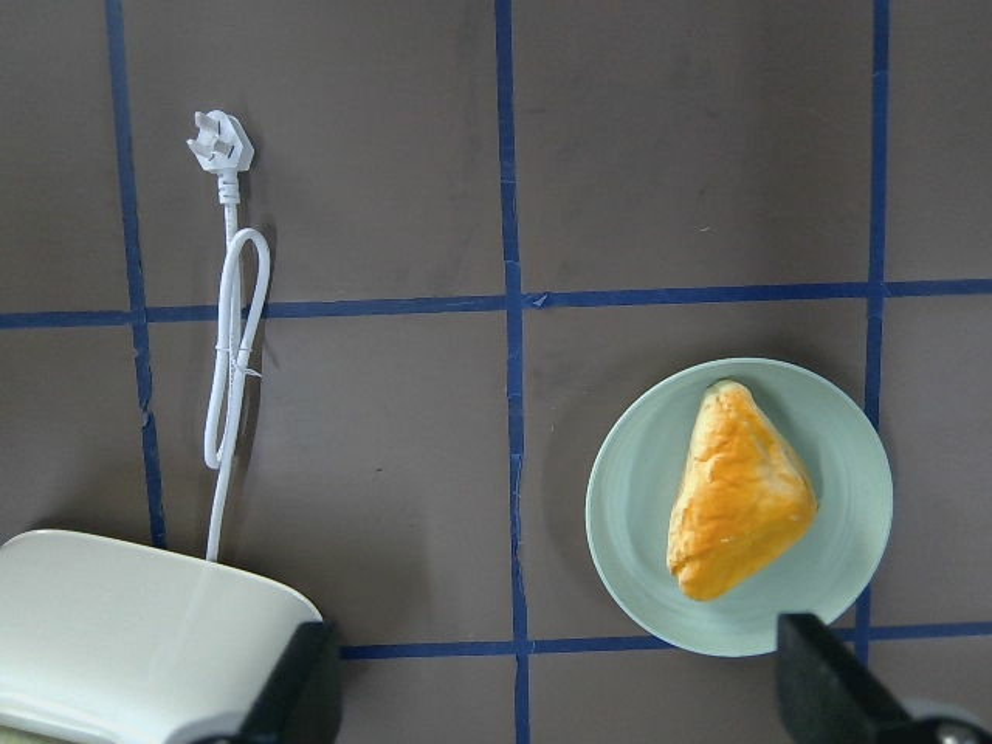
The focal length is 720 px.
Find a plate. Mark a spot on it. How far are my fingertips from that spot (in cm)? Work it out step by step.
Where the fingertips would meet: pixel (553, 636), depth ~ 16.0 cm
Plate: pixel (825, 572), depth ~ 47.7 cm
Forward = object depth - fingertip depth = 47.7 - 16.0 = 31.7 cm
Right of the fingertips ~ 20.3 cm
Down from the fingertips ~ 7.7 cm
Straight-line distance = sqrt(forward**2 + right**2 + down**2) = sqrt(31.7**2 + 20.3**2 + 7.7**2) = 38.4 cm
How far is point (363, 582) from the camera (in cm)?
49.0
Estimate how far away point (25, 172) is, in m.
0.455
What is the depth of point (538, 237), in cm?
46.1
